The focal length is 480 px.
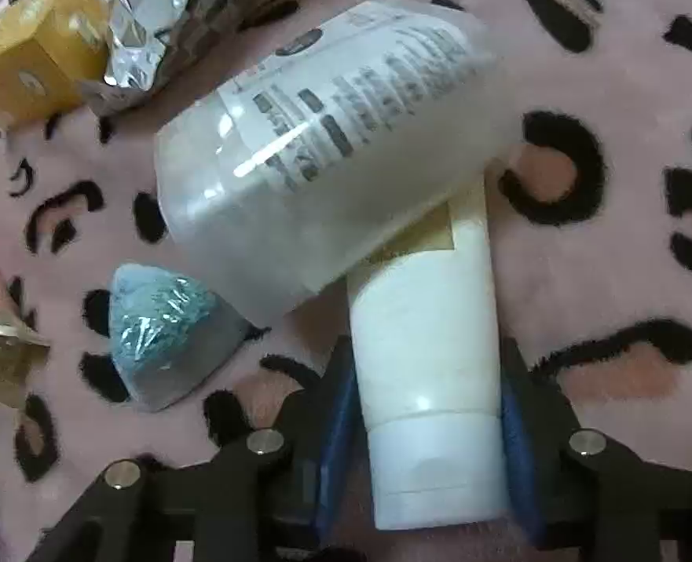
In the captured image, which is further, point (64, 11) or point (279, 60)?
point (64, 11)

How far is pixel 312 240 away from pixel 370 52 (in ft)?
0.13

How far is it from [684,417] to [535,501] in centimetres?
4.9

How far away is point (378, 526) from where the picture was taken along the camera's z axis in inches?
3.71

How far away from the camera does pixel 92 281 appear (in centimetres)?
15.7

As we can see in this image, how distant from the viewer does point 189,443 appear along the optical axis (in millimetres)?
122

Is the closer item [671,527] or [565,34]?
[671,527]

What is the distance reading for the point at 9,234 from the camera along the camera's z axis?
0.581 ft

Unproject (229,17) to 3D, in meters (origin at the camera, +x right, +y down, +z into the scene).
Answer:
(-0.047, -0.095, 0.157)

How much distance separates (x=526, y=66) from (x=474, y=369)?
94mm

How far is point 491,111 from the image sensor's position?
97mm

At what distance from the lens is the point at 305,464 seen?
0.263 feet

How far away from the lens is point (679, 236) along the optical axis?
10.2 cm

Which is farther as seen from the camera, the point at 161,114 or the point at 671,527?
the point at 161,114

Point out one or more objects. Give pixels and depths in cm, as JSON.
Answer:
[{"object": "white tube", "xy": [426, 355], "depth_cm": 9.6}, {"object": "tilted translucent jar", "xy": [323, 144], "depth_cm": 8.9}]

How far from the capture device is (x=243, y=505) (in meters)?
0.07

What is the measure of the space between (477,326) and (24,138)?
225mm

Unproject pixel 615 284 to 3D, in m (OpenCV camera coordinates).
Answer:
(0.065, 0.002, 0.104)
